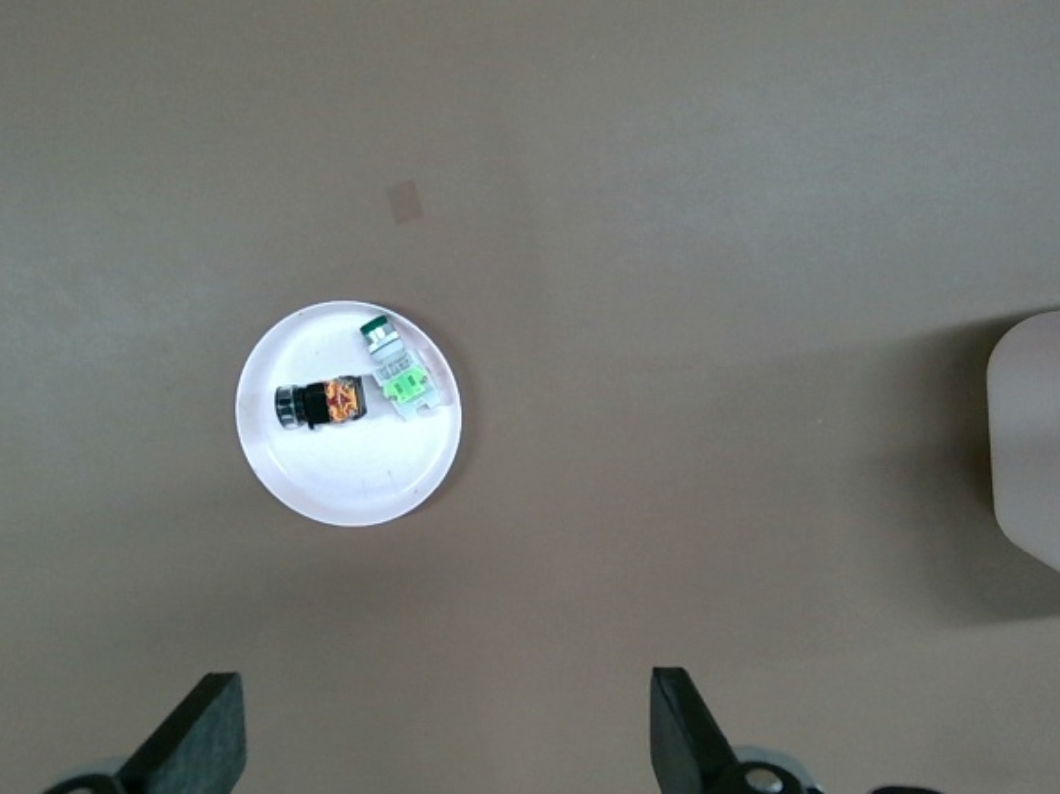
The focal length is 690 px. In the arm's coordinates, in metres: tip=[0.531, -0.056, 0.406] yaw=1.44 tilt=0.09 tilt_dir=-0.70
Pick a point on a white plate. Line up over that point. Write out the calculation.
White plate: pixel (366, 470)
Where the gripper would land: (508, 415)
Error right in the image ≈ -0.120 m
Error up in the image ≈ -0.045 m
Image right, in the arm's axes = (cos(yaw), sin(yaw)) = (cos(1.44), sin(1.44)) = (0.130, 0.991)
Image up, in the arm's axes = (-sin(yaw), cos(yaw)) = (-0.991, 0.130)
Move = error right × image right + error up × image up = -0.120 × (0.130, 0.991) + (-0.045) × (-0.991, 0.130) = (0.029, -0.125) m
Goal = tip + move = (0.531, -0.056) + (0.029, -0.125) = (0.560, -0.181) m
Length of the move = √(0.029² + (-0.125)²) = 0.128 m
Lined up to begin with (within 0.02 m)? 0.128 ≥ 0.02, so no
